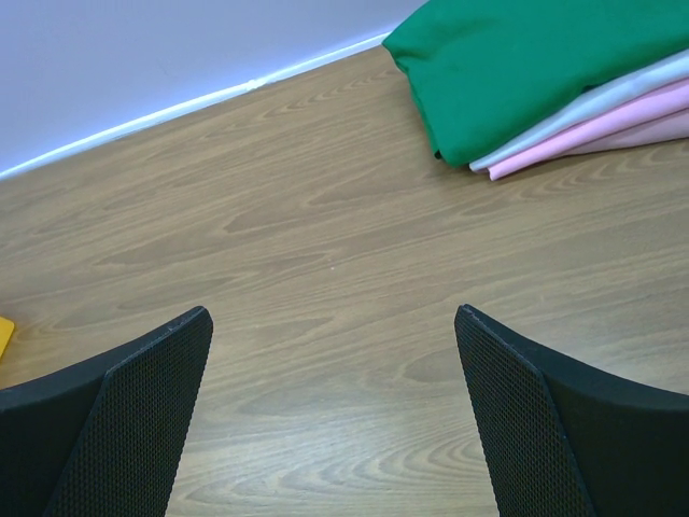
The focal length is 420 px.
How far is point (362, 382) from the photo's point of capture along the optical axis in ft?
1.21

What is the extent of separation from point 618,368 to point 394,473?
188mm

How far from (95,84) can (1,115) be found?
17.1 cm

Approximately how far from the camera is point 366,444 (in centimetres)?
34.5

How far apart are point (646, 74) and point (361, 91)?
0.31 metres

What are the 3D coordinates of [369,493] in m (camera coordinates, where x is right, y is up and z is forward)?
(0.017, -0.182, 0.328)

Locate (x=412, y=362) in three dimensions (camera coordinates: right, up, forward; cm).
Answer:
(5.6, -8.8, 36.5)

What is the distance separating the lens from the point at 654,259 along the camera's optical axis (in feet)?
1.13

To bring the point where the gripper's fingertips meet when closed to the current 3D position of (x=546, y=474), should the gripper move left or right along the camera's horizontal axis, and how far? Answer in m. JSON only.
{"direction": "right", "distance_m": 0.045}

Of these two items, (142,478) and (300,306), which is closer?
(142,478)

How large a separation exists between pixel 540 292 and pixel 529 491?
0.976 feet

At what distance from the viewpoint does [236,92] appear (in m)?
0.63

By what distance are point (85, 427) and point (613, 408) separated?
0.09m

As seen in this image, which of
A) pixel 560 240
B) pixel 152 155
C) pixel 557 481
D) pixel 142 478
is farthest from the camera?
pixel 152 155

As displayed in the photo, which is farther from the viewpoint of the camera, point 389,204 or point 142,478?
point 389,204

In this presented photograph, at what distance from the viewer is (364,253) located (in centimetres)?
43.0

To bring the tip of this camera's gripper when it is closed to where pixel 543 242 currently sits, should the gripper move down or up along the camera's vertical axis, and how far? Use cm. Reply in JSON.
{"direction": "up", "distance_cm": 3.6}

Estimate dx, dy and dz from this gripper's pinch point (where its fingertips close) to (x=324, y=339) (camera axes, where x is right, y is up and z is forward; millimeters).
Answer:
(-16, -55, 251)

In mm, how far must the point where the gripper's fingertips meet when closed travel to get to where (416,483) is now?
236

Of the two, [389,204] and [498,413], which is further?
[389,204]

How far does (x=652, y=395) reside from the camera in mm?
72

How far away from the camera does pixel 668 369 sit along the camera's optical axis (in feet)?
1.00

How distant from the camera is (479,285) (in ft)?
1.24

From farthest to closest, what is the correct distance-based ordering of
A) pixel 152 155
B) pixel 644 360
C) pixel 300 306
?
pixel 152 155, pixel 300 306, pixel 644 360

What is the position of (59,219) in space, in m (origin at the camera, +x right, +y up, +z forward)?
(-0.421, 0.061, 0.611)

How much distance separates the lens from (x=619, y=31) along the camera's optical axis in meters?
0.34

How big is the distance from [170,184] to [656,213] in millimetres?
552
